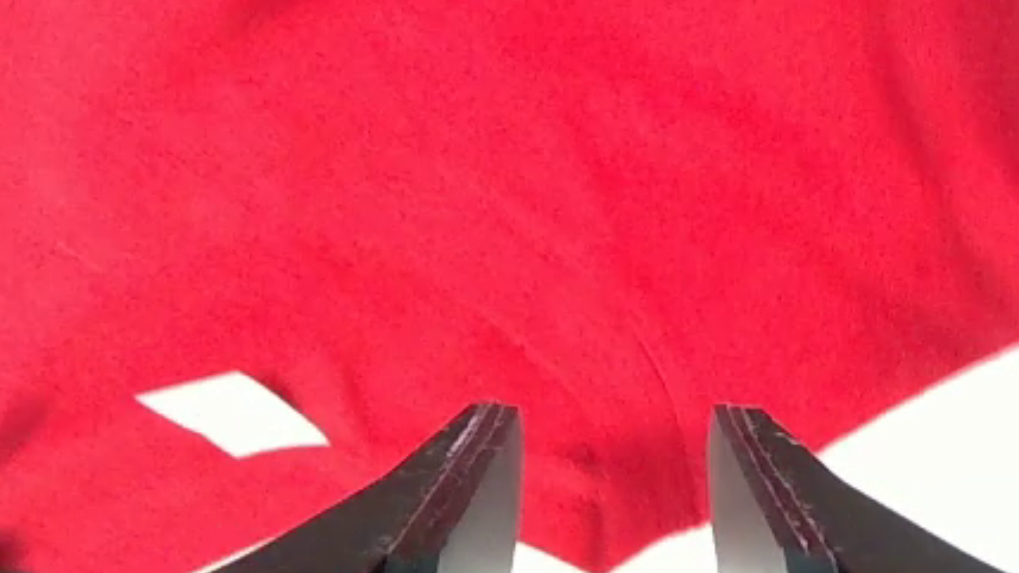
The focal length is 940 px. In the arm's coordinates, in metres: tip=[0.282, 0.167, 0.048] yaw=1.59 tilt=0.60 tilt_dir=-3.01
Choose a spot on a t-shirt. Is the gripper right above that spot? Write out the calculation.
T-shirt: pixel (611, 84)
Going straight down, the gripper lands at: (634, 332)
Offset right in the picture ~ -0.004 m
Offset up in the picture ~ 0.051 m
Picture right, in the arm's axes = (cos(yaw), sin(yaw)) = (cos(1.59), sin(1.59)) = (-0.019, 1.000)
Picture up, in the arm's axes = (-sin(yaw), cos(yaw)) = (-1.000, -0.019)
Move = offset right * picture right + offset up * picture up = -0.004 * (-0.019, 1.000) + 0.051 * (-1.000, -0.019) = (-0.051, -0.005) m
Goal = tip + move = (0.282, 0.167) + (-0.051, -0.005) = (0.231, 0.162) m
Length of the move = sqrt((-0.051)**2 + (-0.005)**2) = 0.051 m
Lined up (within 0.02 m)? 0.051 >= 0.02, so no
